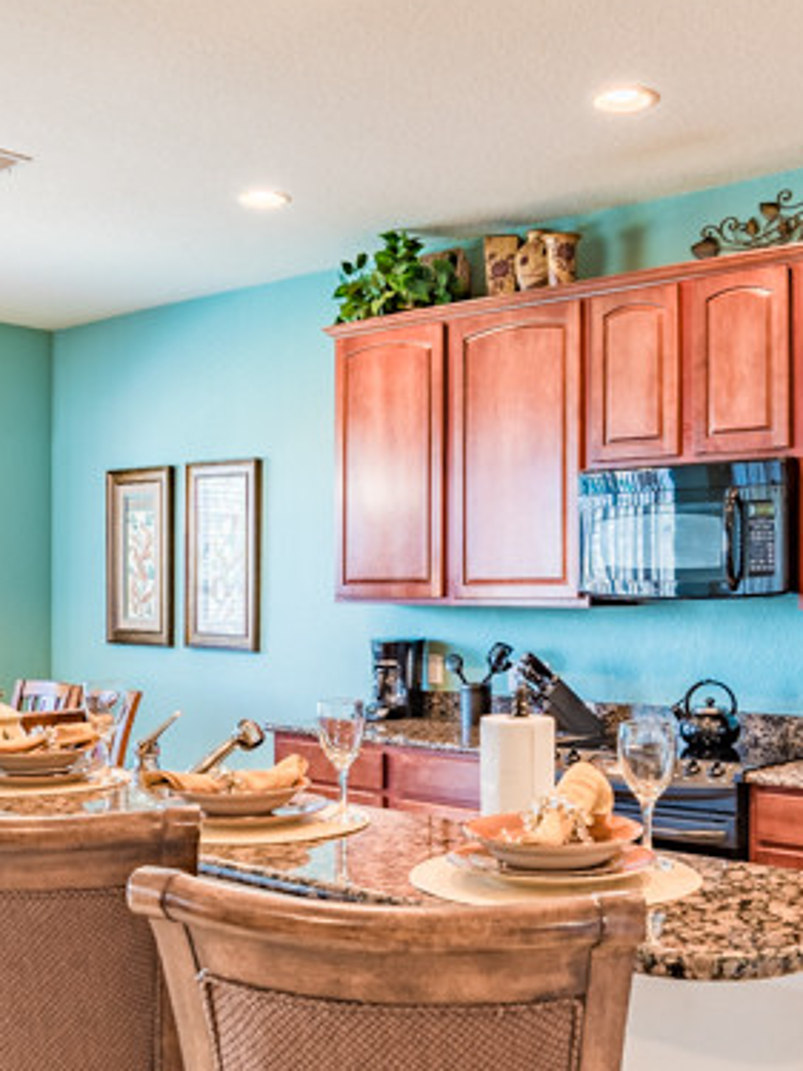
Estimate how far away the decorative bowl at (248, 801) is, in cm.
181.0
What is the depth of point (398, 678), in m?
4.945
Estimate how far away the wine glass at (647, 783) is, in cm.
167.5
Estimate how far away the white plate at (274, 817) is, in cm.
187.7
